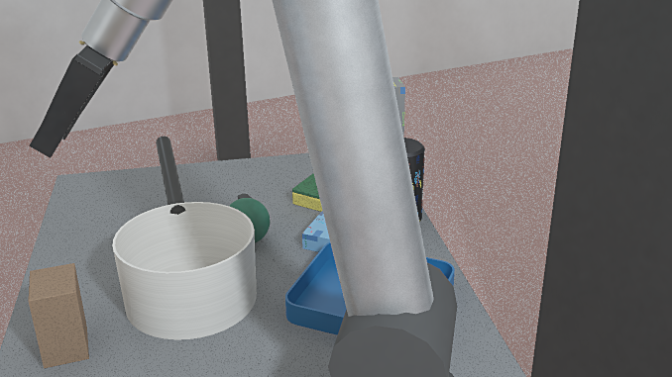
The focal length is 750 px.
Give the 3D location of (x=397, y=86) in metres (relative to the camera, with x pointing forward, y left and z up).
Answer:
(1.129, -0.093, 0.153)

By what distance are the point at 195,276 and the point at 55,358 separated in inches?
7.12

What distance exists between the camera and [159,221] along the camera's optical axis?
0.991m

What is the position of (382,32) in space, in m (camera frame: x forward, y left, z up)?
(0.593, -0.036, 0.124)

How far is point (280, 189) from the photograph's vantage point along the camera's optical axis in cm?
123.6

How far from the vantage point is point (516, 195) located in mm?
2832

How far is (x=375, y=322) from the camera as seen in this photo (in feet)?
2.155

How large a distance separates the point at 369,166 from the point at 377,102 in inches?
2.08

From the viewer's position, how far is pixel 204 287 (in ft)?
2.842

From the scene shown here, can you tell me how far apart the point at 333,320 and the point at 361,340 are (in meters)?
0.229

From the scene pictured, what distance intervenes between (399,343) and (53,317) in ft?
1.319

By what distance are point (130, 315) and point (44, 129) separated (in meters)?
0.315

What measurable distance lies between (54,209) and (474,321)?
679 millimetres

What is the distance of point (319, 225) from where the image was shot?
3.533 ft

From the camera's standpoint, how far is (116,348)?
0.880m

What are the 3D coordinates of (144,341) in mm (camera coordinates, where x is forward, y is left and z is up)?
(891, 225, -181)

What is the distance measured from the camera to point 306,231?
1063mm

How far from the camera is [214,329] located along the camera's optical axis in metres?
0.899
